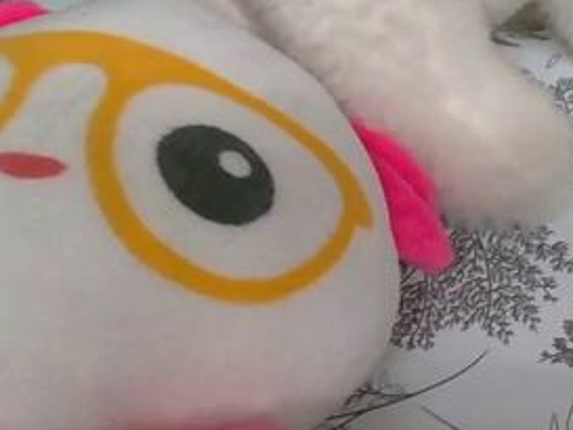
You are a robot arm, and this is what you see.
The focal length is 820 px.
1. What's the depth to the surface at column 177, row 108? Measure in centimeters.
Roughly 16.1 cm.
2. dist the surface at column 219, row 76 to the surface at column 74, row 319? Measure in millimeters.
I get 58 mm.
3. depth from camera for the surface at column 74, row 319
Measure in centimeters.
About 14.2 cm from the camera.
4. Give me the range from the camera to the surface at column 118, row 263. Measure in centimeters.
About 14.4 cm from the camera.
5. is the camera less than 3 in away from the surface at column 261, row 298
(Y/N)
N
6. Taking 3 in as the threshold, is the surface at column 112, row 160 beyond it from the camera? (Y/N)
Y
